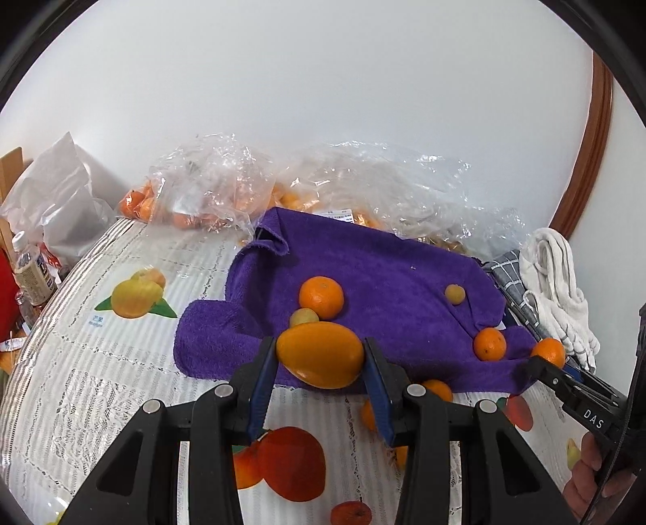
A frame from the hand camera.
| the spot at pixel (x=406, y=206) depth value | 0.356 metres |
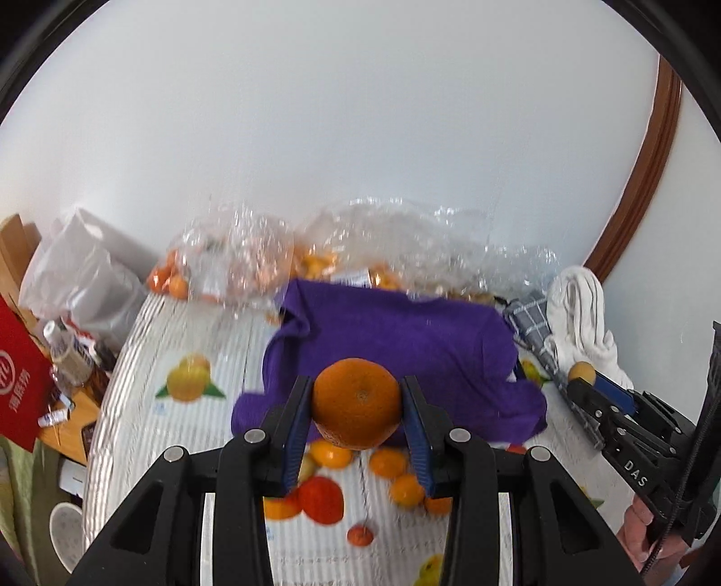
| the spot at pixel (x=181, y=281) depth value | 0.333 metres |
